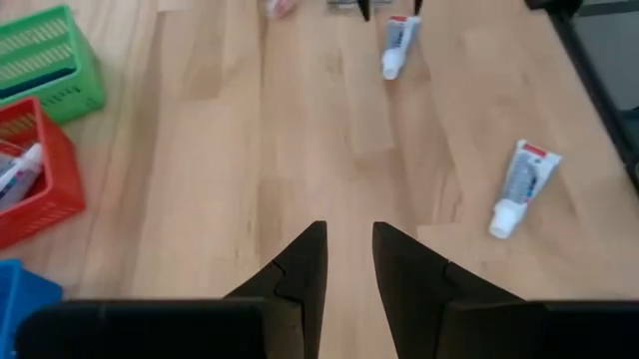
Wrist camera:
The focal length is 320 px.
<question>Approach-axis distance from fingertips to the tube at (533,163), please.</question>
<answer>18.2 cm along the approach axis.</answer>
<question>Approach-axis distance from fingertips to the blue plastic basket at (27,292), please.</question>
<answer>10.1 cm along the approach axis.</answer>
<question>Which side would I find the blue plastic basket on relative to my fingers, left or right?</question>
<answer>Left for the blue plastic basket.</answer>
<question>Where is the tube at (533,163) left-right relative to the gripper fingers, and how far?</question>
<answer>Maybe 18.0 cm right.</answer>
